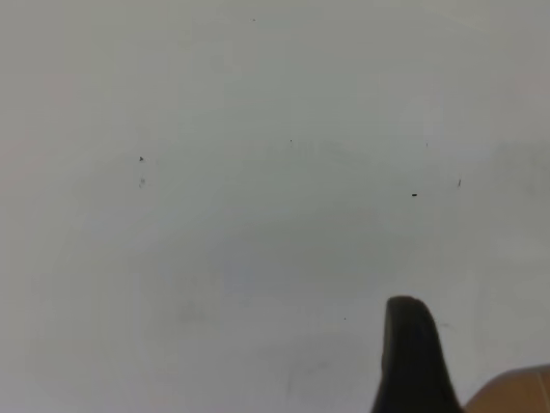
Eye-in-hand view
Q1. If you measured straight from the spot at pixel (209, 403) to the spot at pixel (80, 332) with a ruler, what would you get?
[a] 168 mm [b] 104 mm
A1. b

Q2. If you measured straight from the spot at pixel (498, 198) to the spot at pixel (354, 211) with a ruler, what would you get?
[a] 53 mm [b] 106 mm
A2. b

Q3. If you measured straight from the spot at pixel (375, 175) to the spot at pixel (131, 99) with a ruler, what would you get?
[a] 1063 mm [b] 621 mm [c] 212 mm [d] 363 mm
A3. c

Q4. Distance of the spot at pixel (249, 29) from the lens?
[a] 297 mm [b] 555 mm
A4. b

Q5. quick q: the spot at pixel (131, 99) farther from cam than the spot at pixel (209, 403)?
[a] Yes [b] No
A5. a

